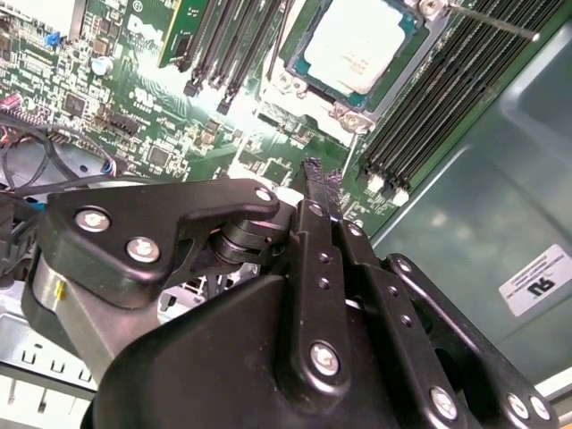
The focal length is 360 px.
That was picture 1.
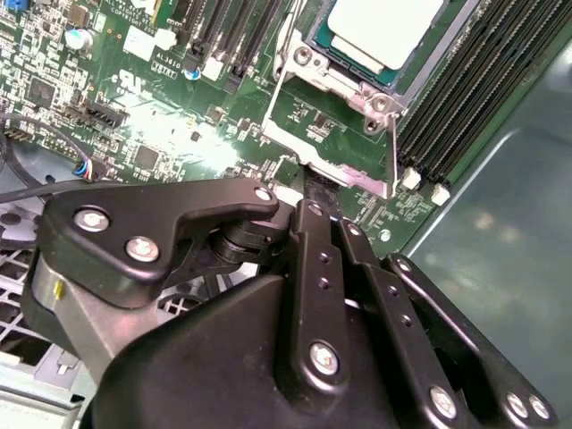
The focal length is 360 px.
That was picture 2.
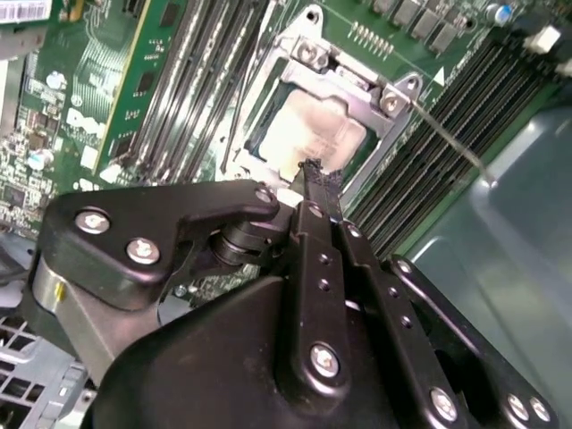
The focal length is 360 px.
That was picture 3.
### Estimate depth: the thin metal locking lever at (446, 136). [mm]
179 mm

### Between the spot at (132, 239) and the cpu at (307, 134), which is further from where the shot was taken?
The cpu at (307, 134)

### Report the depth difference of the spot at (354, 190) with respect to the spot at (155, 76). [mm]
38 mm

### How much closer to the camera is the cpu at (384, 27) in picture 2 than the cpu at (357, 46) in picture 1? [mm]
25 mm

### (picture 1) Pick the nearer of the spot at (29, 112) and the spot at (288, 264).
The spot at (288, 264)

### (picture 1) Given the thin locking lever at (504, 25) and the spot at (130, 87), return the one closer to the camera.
The thin locking lever at (504, 25)

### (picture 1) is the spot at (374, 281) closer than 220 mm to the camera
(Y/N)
Y

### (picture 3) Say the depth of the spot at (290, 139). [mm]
175 mm

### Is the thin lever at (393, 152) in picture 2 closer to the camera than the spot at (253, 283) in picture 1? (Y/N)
N

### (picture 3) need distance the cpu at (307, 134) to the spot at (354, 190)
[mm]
44 mm

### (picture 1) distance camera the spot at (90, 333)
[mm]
65 mm

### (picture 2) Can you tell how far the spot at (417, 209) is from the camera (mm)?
216 mm

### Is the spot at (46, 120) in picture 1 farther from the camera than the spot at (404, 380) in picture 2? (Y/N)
Y

